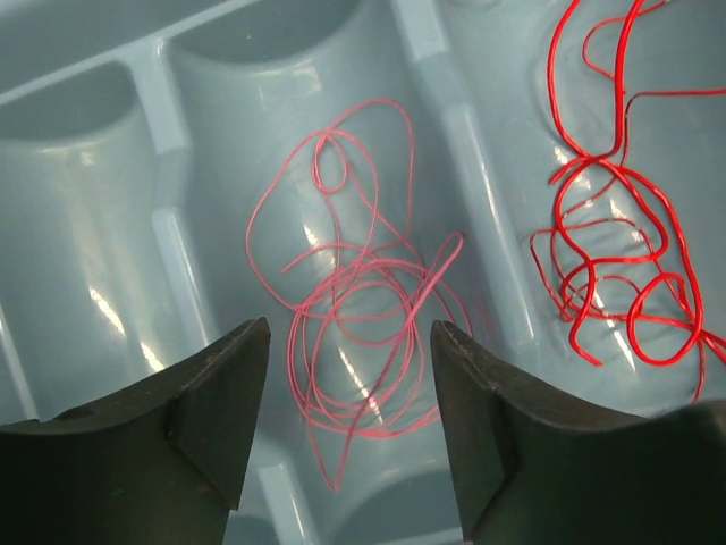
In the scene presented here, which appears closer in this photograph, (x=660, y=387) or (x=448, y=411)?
(x=448, y=411)

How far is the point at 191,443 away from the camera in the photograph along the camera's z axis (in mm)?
84

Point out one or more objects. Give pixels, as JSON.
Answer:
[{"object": "red cable", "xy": [611, 261]}, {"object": "pink cable", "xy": [363, 329]}]

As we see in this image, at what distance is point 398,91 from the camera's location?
0.203 metres

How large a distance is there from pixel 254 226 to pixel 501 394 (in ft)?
0.548

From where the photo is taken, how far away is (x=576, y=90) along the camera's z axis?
0.707 feet

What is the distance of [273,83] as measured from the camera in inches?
9.05

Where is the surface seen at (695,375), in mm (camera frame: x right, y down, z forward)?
(164, 48, 218)

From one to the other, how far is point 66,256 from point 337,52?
18.1 centimetres

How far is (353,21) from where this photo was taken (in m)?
0.211

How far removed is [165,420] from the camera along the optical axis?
0.241 ft

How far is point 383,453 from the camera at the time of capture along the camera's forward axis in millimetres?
236

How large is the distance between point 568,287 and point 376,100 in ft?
0.440

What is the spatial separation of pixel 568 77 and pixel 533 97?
19mm

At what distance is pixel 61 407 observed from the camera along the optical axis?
225 millimetres

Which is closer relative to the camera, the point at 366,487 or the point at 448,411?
the point at 448,411

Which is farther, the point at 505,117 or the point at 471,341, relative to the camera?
the point at 505,117

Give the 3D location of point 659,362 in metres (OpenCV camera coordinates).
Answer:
(0.133, 0.038, 0.199)
